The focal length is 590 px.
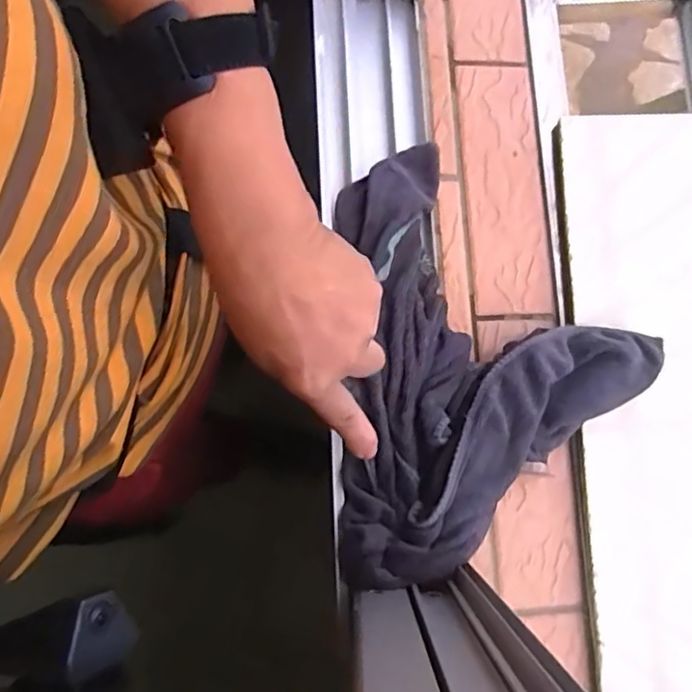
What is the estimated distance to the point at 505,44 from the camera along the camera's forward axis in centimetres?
47.1

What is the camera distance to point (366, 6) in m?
0.455

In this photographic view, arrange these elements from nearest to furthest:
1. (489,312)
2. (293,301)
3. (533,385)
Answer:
1. (293,301)
2. (533,385)
3. (489,312)

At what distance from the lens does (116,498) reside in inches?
16.53

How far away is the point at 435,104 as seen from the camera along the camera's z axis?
0.461 meters

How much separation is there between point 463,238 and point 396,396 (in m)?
0.141

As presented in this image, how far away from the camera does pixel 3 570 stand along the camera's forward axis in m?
0.348

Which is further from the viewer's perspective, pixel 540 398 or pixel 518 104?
pixel 518 104

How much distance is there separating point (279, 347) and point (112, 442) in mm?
113

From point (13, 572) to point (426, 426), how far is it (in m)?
0.260

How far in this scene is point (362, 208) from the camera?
39.4 centimetres

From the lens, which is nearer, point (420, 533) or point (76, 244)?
point (76, 244)

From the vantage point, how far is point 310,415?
1.025 metres

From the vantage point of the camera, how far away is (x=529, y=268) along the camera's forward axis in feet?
1.442

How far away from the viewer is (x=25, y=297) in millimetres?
227

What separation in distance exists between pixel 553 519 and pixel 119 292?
0.318 meters

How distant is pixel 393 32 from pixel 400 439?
12.08 inches

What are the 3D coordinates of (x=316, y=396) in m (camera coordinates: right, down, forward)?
(-0.015, 0.026, 0.300)

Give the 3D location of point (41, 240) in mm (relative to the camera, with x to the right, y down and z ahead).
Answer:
(-117, -40, 227)

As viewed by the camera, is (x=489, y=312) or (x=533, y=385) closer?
(x=533, y=385)

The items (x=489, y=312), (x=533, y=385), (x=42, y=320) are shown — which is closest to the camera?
(x=42, y=320)

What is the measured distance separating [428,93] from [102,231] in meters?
0.295

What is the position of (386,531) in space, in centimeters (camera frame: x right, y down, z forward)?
(2.5, 11.1, 35.6)
